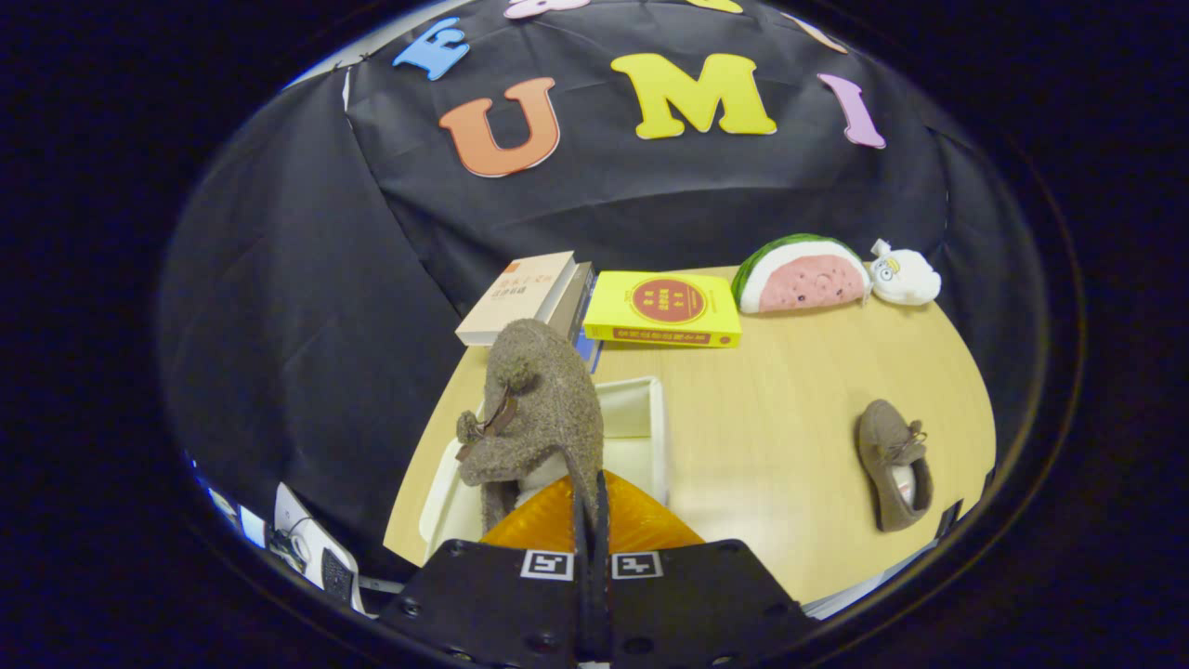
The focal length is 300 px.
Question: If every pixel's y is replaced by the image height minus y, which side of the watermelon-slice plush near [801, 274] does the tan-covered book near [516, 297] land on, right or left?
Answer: left

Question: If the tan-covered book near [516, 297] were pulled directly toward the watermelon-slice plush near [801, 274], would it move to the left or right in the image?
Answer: right

